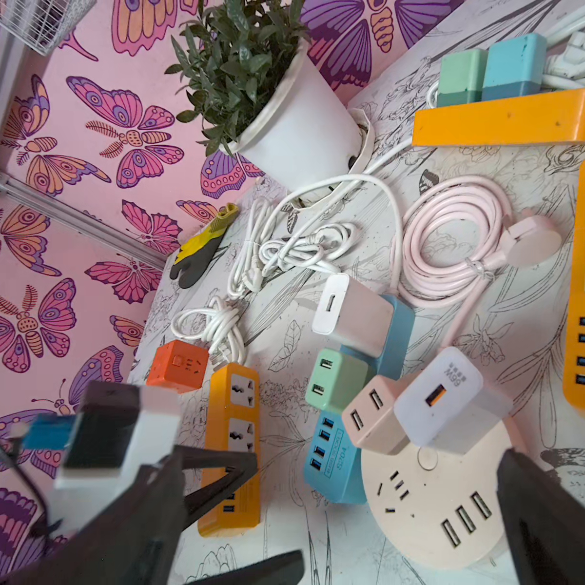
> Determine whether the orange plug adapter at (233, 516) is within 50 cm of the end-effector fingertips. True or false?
true
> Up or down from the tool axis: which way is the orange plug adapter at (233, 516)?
down
